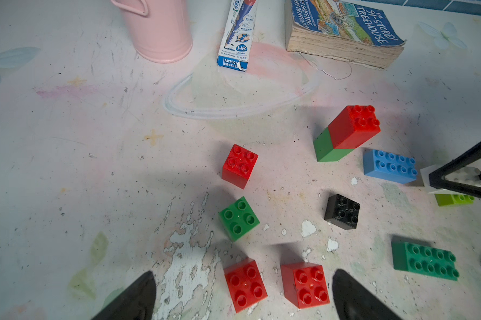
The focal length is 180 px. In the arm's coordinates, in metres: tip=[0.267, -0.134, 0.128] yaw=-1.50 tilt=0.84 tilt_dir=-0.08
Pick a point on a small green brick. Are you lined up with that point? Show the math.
Small green brick: at (239, 220)
Where the gripper would land if it went straight down: (226, 257)
Offset right in the image ≈ 0.010 m
Offset up in the image ≈ 0.034 m
Image right, in the arm's axes = (cos(yaw), sin(yaw)) = (cos(-1.50), sin(-1.50)) = (0.071, -0.997)
Image up, in the arm's axes = (-sin(yaw), cos(yaw)) = (0.997, 0.071)
Move = offset right · image right + offset up · image up = 0.010 · (0.071, -0.997) + 0.034 · (0.997, 0.071) = (0.035, -0.008) m
Goal = tip + move = (0.267, -0.134) + (0.035, -0.008) = (0.302, -0.142) m
Length of the move = √(0.035² + (-0.008)²) = 0.036 m
Lined up (within 0.02 m)? 0.036 ≥ 0.02, so no
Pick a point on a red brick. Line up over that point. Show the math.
Red brick: at (247, 289)
Where the gripper would land if it went straight down: (226, 257)
Offset right in the image ≈ 0.017 m
Offset up in the image ≈ -0.023 m
Image right, in the arm's axes = (cos(yaw), sin(yaw)) = (cos(-1.50), sin(-1.50)) = (0.071, -0.997)
Image up, in the arm's axes = (-sin(yaw), cos(yaw)) = (0.997, 0.071)
Move = offset right · image right + offset up · image up = 0.017 · (0.071, -0.997) + (-0.023) · (0.997, 0.071) = (-0.022, -0.019) m
Goal = tip + move = (0.267, -0.134) + (-0.022, -0.019) = (0.245, -0.153) m
Length of the move = √((-0.022)² + (-0.019)²) = 0.029 m
Lined up to begin with (within 0.02 m)? 0.029 ≥ 0.02, so no
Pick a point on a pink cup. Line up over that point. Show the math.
Pink cup: at (155, 18)
Where the gripper would land if it went straight down: (226, 257)
Offset right in the image ≈ -0.100 m
Offset up in the image ≈ 0.267 m
Image right, in the arm's axes = (cos(yaw), sin(yaw)) = (cos(-1.50), sin(-1.50)) = (0.071, -0.997)
Image up, in the arm's axes = (-sin(yaw), cos(yaw)) = (0.997, 0.071)
Move = offset right · image right + offset up · image up = -0.100 · (0.071, -0.997) + 0.267 · (0.997, 0.071) = (0.259, 0.119) m
Goal = tip + move = (0.267, -0.134) + (0.259, 0.119) = (0.526, -0.015) m
Length of the move = √(0.259² + 0.119²) = 0.285 m
Lined up to begin with (within 0.02 m)? 0.285 ≥ 0.02, so no
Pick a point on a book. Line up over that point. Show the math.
Book: at (336, 29)
Where the gripper would land if it went straight down: (226, 257)
Offset right in the image ≈ 0.178 m
Offset up in the image ≈ 0.338 m
Image right, in the arm's axes = (cos(yaw), sin(yaw)) = (cos(-1.50), sin(-1.50)) = (0.071, -0.997)
Image up, in the arm's axes = (-sin(yaw), cos(yaw)) = (0.997, 0.071)
Move = offset right · image right + offset up · image up = 0.178 · (0.071, -0.997) + 0.338 · (0.997, 0.071) = (0.350, -0.153) m
Goal = tip + move = (0.267, -0.134) + (0.350, -0.153) = (0.617, -0.287) m
Length of the move = √(0.350² + (-0.153)²) = 0.382 m
Lined up to begin with (within 0.02 m)? 0.382 ≥ 0.02, so no
